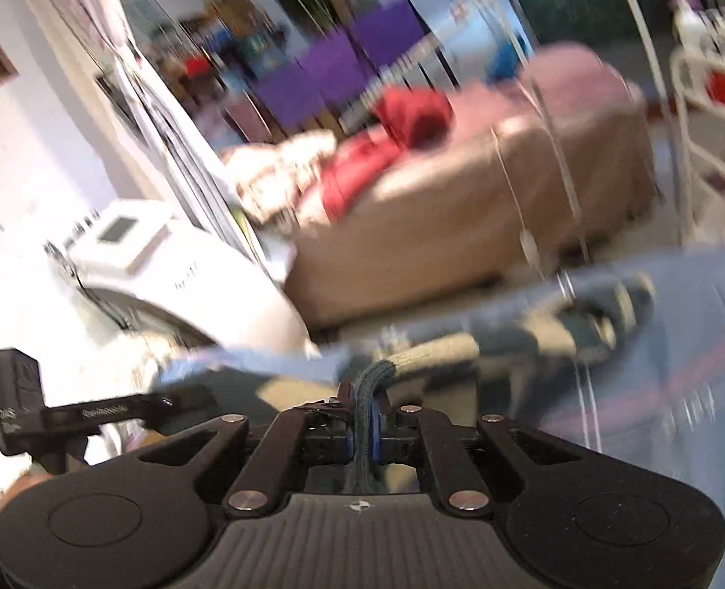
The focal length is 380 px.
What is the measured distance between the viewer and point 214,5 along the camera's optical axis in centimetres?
159.1

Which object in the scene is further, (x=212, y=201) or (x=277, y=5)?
(x=277, y=5)

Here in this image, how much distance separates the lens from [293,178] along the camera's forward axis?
1.20 meters

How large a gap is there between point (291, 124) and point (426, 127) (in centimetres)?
106.2

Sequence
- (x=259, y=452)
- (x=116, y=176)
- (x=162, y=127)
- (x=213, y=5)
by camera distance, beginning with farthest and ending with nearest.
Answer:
(x=213, y=5)
(x=116, y=176)
(x=162, y=127)
(x=259, y=452)

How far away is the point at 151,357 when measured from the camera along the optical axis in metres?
0.80

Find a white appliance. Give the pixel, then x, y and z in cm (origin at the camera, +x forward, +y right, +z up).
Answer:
(168, 268), at (92.1, -53.0, 7.3)

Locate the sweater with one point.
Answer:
(441, 349)

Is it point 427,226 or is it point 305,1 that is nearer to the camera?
point 427,226

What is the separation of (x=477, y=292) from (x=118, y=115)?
64.87 inches

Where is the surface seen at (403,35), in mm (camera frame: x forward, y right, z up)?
(1351, 177, 1150)

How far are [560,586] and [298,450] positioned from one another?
0.06m

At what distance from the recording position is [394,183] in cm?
97.3

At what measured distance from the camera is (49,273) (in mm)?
871

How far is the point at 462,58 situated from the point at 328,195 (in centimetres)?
151.3

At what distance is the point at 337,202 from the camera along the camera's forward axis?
104.1 cm

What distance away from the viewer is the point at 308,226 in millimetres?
1115

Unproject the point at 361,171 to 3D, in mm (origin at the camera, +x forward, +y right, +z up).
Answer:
(1018, -3, 349)

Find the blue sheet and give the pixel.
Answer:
(688, 334)

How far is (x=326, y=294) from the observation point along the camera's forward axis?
1.32m
